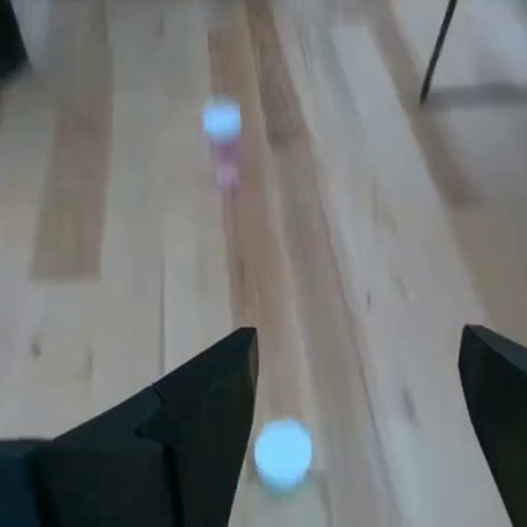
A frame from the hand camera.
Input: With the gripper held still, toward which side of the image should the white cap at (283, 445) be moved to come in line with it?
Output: right
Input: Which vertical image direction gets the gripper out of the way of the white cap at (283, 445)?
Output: up
